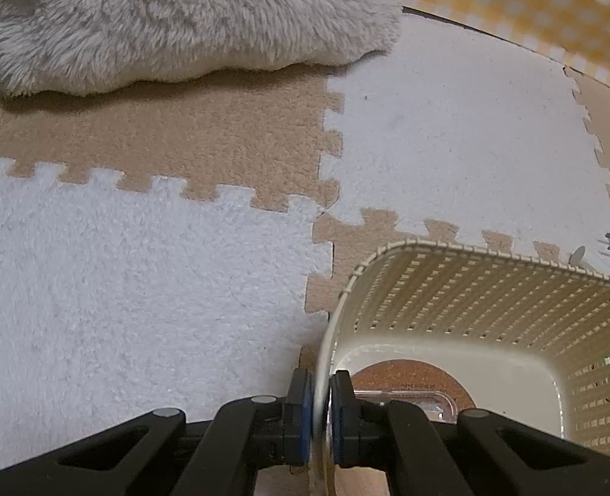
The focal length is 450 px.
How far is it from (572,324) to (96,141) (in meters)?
0.341

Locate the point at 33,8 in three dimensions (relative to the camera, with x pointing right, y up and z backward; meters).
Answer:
(-0.185, 0.165, -0.230)

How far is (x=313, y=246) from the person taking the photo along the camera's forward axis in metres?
0.283

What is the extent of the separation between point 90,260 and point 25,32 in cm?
17.2

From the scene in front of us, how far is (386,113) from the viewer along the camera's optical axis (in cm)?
35.2

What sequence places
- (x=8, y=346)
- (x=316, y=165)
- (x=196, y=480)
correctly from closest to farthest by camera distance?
(x=196, y=480) < (x=8, y=346) < (x=316, y=165)

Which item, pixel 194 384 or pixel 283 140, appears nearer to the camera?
pixel 194 384

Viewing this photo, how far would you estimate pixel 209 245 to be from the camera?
0.271 m

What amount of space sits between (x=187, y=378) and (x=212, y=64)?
0.723 ft

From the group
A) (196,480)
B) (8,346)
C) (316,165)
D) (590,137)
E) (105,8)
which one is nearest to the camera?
(196,480)

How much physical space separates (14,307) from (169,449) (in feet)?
0.703

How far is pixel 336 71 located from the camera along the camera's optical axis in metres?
0.368

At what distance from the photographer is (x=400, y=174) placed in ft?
1.060

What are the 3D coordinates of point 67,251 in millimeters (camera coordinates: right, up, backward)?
(-150, 0, -253)

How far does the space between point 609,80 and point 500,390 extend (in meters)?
0.470

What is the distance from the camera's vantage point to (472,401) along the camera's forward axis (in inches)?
9.36

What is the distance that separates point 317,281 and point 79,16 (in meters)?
0.237

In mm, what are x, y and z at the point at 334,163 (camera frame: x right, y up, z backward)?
(21, 61, -318)

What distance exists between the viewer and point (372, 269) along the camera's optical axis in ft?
0.575

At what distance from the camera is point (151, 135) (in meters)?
0.305

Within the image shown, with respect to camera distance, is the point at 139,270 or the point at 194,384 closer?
the point at 194,384

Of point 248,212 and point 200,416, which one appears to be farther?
point 248,212

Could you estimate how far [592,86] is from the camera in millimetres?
453
